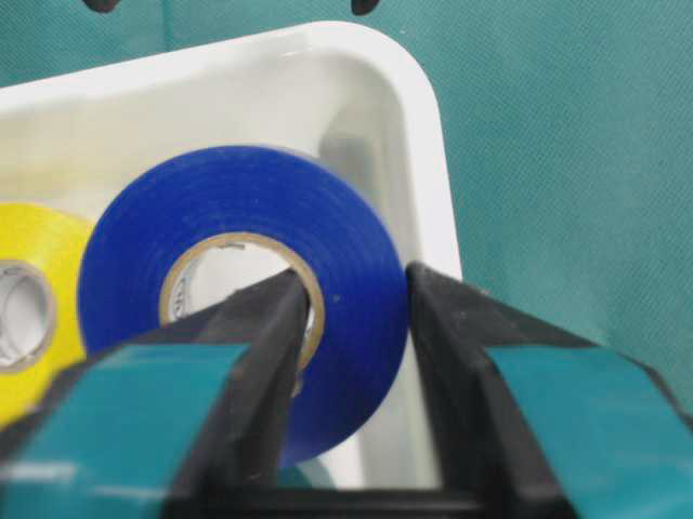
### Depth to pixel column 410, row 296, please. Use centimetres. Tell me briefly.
Its depth is about 15.3 centimeters.

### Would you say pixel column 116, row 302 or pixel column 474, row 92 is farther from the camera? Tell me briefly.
Pixel column 474, row 92 sits farther back.

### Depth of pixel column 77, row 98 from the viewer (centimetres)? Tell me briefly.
Depth: 19.7 centimeters.

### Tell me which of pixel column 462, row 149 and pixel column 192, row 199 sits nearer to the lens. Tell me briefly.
Pixel column 192, row 199 is closer to the camera.

